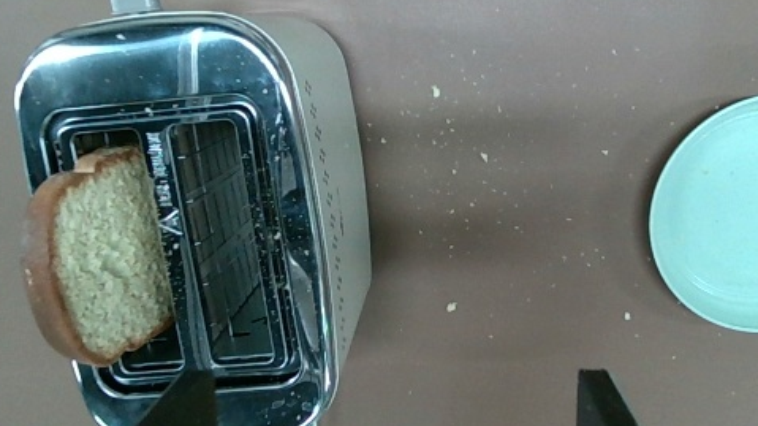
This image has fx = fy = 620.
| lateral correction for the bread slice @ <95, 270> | left |
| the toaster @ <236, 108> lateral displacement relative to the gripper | 9.2 cm to the left |
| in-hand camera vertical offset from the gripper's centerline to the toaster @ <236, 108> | 7.1 cm up |
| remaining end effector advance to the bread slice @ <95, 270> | 14.0 cm |
